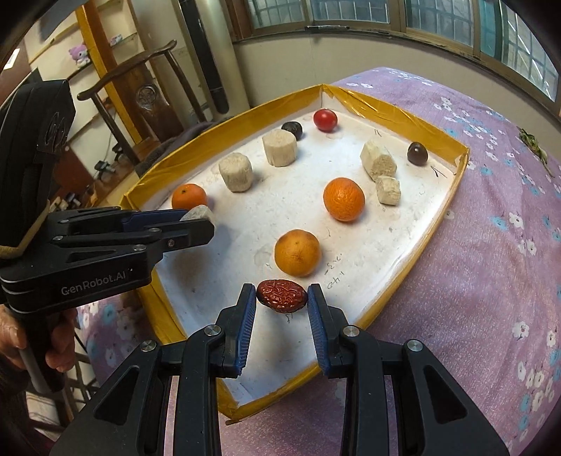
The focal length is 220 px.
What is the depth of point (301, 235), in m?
0.139
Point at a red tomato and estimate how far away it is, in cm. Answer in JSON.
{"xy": [324, 118], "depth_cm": 23.2}
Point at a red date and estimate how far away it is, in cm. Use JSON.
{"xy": [285, 296], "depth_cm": 11.4}
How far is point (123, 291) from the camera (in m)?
0.075
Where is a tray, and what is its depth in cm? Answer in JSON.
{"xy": [369, 255], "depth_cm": 15.2}
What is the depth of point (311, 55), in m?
1.081
